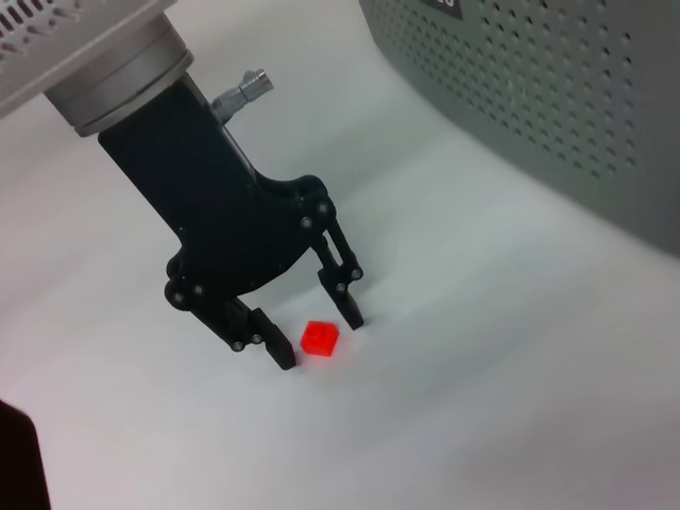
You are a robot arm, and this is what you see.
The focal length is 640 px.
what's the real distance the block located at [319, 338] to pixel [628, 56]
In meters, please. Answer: 0.194m
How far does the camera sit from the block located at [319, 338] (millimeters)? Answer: 339mm
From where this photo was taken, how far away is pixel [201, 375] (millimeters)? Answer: 366mm
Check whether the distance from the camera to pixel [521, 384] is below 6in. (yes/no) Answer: No
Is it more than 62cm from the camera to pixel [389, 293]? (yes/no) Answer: No
